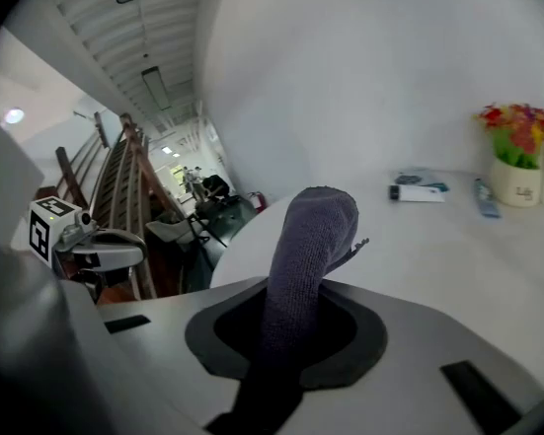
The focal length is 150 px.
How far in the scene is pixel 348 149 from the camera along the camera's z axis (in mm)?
500

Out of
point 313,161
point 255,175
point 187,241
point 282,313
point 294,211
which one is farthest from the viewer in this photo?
point 255,175

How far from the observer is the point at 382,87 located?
0.259m

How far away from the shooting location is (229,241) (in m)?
2.144

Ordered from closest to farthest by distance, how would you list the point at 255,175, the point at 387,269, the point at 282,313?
1. the point at 282,313
2. the point at 387,269
3. the point at 255,175

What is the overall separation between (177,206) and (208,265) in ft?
4.821

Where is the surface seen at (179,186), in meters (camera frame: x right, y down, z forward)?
(-2.615, -0.814, 3.858)

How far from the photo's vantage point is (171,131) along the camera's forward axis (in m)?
3.304

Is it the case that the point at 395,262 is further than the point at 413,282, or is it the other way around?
the point at 395,262

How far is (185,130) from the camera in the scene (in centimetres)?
342.2

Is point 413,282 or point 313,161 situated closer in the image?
point 413,282

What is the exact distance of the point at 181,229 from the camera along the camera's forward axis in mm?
1384

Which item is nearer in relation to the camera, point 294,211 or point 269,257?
point 294,211

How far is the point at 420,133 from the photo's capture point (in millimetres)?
250

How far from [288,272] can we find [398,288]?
17.3 centimetres

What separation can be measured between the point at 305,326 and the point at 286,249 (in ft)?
0.165

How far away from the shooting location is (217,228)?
269.0cm

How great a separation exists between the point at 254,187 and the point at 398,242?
1.994 metres

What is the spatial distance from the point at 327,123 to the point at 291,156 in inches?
14.65

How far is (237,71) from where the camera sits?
787mm

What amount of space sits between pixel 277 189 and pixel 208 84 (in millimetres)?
1618

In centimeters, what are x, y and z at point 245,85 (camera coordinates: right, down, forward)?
(-21.0, -91.1, 82.0)

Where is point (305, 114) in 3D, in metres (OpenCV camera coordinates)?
(0.144, -0.464, 0.575)
